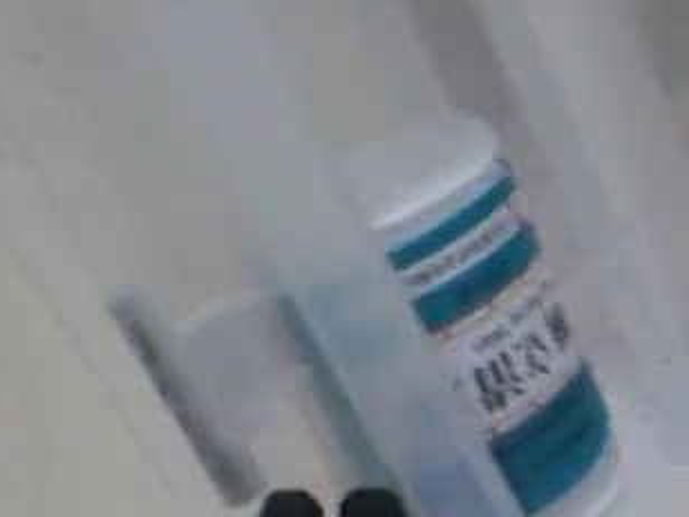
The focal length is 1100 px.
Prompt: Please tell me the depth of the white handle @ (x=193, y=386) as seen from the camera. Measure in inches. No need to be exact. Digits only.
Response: 13

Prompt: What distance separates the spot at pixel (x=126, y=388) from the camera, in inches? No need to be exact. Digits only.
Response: 12

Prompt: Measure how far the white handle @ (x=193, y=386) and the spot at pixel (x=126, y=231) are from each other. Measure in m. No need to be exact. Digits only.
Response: 0.05

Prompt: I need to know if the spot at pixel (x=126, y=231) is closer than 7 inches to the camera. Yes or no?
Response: No

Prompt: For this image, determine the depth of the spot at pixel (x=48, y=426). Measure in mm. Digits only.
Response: 299

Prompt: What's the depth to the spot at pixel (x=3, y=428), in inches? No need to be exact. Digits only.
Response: 12

